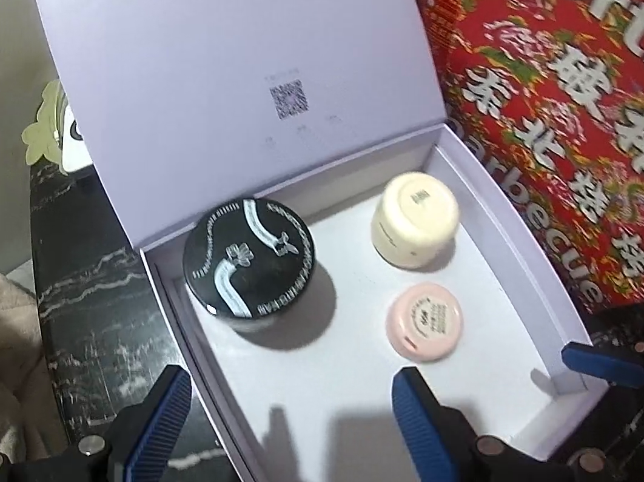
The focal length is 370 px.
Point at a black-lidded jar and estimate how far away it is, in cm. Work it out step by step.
Position in the image: (248, 255)
Edges: (203, 305), (295, 213)
Span in pixels = √((295 − 203)² + (305 − 213)²) = 130 px
True span ≈ 6.6 cm
Depth = focal length × true span ÷ span in pixels = 370 × 6.6 ÷ 130 = 18.8 cm
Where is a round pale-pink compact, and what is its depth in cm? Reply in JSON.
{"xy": [424, 326], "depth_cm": 21.8}
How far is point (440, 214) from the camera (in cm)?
21.6
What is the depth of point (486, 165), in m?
0.274
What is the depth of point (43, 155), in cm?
28.9
